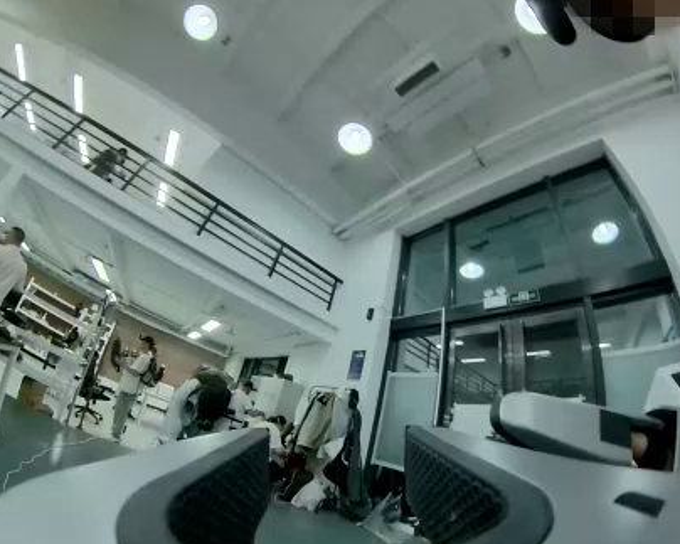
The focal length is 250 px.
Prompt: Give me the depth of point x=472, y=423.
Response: 2300 mm

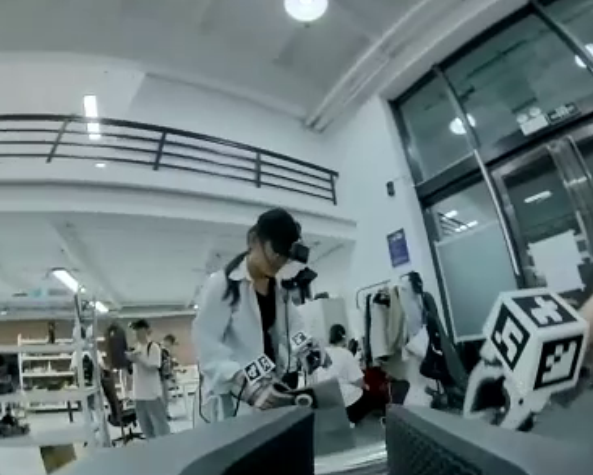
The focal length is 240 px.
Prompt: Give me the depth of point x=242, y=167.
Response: 3510 mm

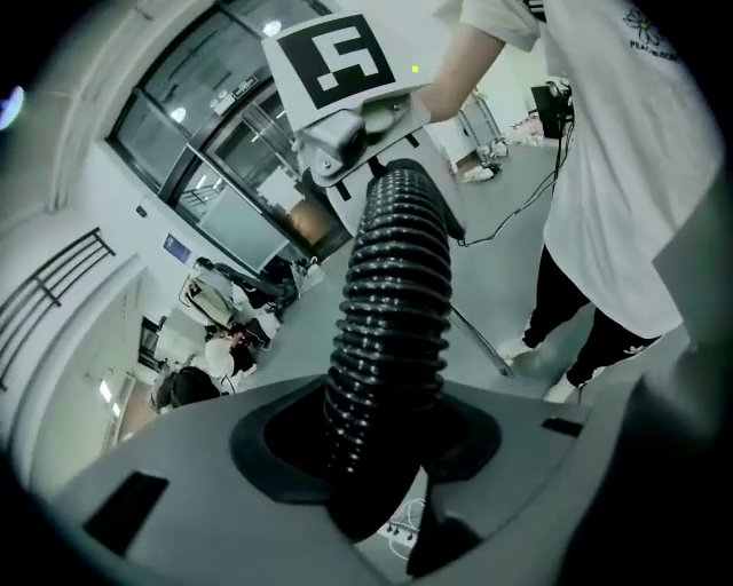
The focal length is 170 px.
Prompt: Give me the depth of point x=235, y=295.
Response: 2219 mm

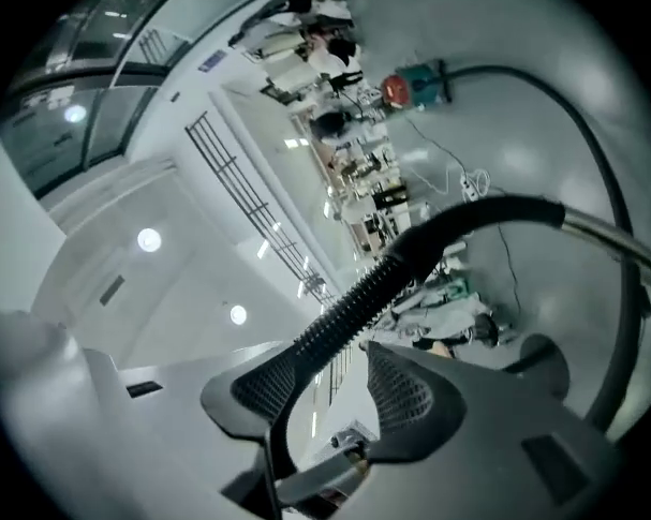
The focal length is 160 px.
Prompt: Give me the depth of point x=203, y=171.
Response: 3256 mm

